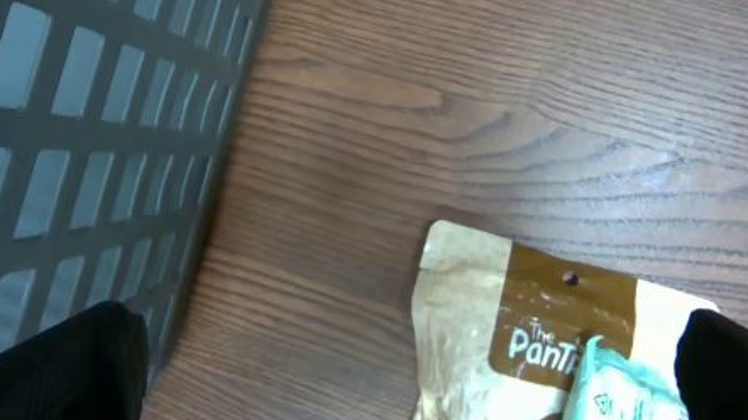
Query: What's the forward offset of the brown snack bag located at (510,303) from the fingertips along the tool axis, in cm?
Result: 13.8
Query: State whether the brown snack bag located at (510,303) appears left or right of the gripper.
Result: right
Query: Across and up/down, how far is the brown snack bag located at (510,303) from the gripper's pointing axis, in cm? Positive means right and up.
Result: (5.3, -11.9)
